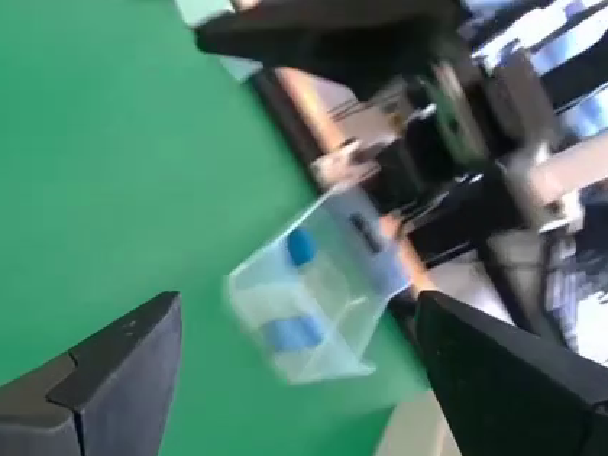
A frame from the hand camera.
What distance is the spot at pixel [87, 278] from the camera at? 319 millimeters
I'd like to know which is nearer the camera: the spot at pixel [507, 352] or the spot at pixel [329, 62]. The spot at pixel [507, 352]
Depth of the spot at pixel [545, 238] from the viewer? 1244 millimeters
Let me know whether the spot at pixel [77, 394] is farther from the camera than 27 millimeters. Write 1 for yes and 0 for no. 1
How far into the scene is the spot at pixel [529, 186], counting from the camera? 1001 millimeters
If you stretched a string from the spot at pixel [507, 352] straight to the spot at pixel [77, 394], how long would it be? 65 millimeters
Give me the depth of the spot at pixel [398, 333]. 629 millimeters
Give me the direct distance from the spot at pixel [87, 278] to the spot at pixel [529, 186]. 921 millimeters
